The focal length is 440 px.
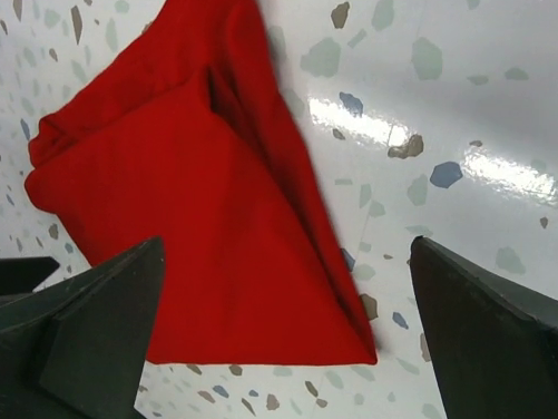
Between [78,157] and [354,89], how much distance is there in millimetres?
215

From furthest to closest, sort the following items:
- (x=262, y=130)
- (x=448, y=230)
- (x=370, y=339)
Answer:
(x=370, y=339)
(x=262, y=130)
(x=448, y=230)

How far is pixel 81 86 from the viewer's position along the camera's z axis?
0.339m

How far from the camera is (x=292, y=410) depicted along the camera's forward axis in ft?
1.135

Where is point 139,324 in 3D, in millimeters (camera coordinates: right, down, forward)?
(-39, 32, 125)

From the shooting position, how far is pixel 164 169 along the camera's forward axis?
28.5 cm

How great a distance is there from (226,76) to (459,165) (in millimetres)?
127

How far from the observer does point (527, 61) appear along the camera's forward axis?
16.8 cm

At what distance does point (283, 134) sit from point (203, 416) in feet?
1.046

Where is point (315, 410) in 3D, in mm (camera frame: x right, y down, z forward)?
(27, 150, 330)

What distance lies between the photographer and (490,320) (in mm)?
90

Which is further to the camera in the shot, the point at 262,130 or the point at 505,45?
the point at 262,130

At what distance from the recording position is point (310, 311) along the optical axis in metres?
0.269

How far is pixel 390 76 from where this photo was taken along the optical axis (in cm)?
20.1

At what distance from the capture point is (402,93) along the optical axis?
0.201 meters

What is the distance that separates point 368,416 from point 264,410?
0.339 ft

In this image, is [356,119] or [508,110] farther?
[356,119]

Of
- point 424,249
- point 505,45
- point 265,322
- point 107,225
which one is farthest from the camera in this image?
point 107,225

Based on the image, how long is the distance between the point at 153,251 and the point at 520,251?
0.162m

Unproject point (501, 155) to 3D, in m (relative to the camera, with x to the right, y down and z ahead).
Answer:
(0.097, -0.024, 0.187)

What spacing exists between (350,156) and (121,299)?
149 mm

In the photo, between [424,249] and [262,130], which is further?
[262,130]

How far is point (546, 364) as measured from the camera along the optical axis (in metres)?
0.070
